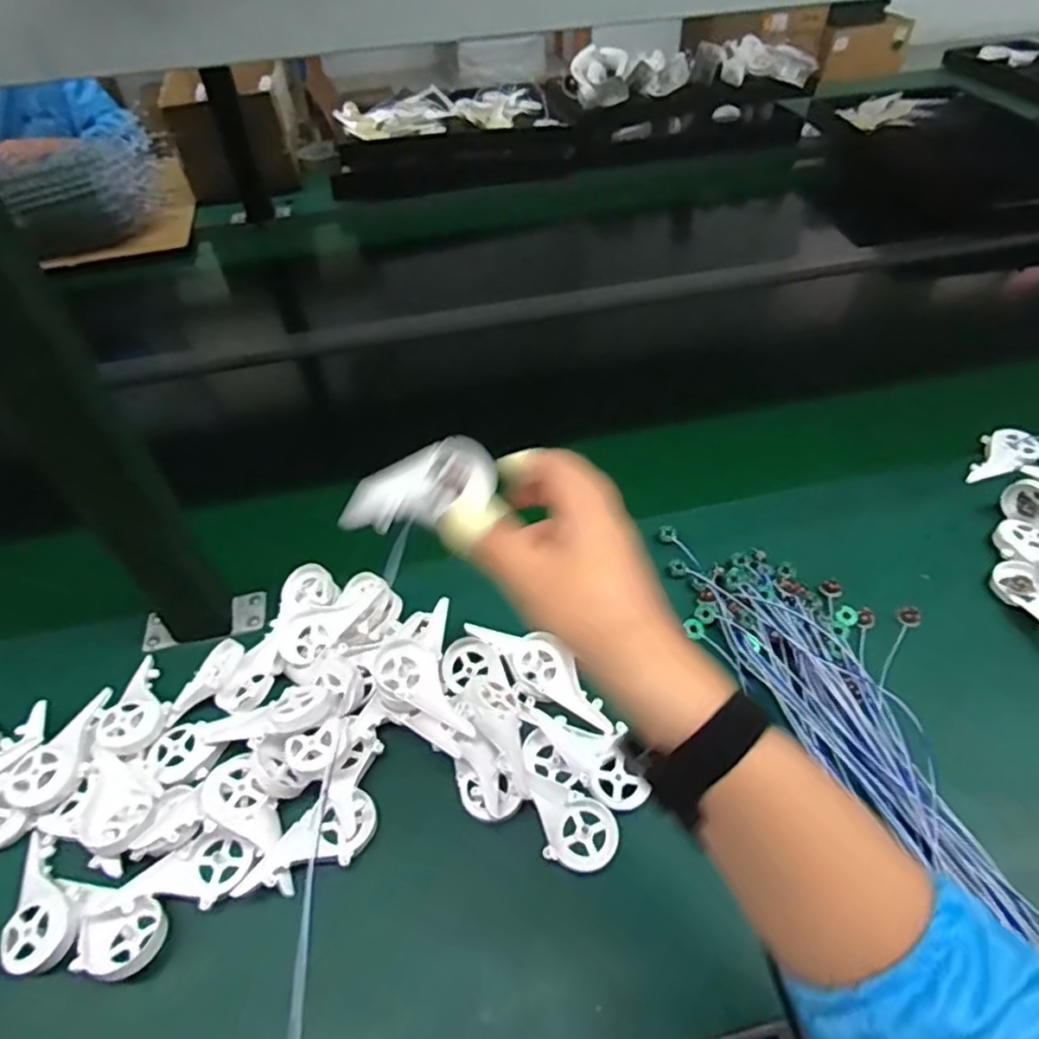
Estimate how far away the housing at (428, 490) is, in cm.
38.6
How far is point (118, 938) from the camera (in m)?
0.398
